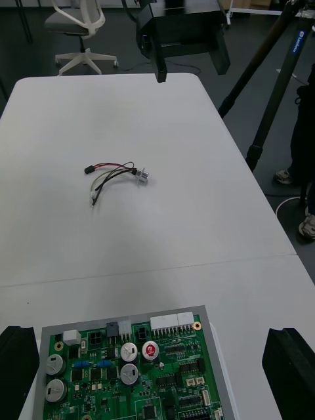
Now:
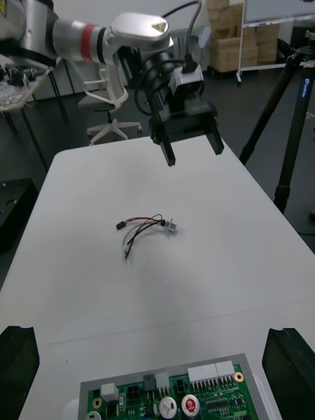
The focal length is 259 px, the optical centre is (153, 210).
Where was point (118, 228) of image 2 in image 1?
[86, 172]
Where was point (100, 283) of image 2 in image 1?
[65, 228]
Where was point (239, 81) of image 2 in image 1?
[228, 23]
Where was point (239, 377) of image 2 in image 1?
[197, 325]
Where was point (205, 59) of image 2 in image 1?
out of view
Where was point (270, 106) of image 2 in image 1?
[258, 58]
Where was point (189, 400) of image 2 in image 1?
[149, 346]
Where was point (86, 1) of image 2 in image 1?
out of view
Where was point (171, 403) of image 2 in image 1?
[132, 348]
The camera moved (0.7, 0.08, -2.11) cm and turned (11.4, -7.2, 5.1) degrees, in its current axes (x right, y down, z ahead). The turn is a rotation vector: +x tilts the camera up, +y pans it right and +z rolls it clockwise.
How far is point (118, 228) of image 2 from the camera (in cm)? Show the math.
In image 1: (86, 172)
Lens distortion: small
Corrected for the turn = (86, 172) rotated by (-11.4, 7.2, -5.1) degrees = (119, 229)
Disparity in x = 119 − 118 = 1 px, too small to triangulate
Depth ≈ 71.5 cm
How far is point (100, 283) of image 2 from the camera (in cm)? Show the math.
In image 1: (65, 228)
Lens distortion: small
Corrected for the turn = (65, 228) rotated by (-11.4, 7.2, -5.1) degrees = (102, 286)
Disparity in y = 286 − 283 = 3 px, too small to triangulate
Depth ≈ 58.6 cm
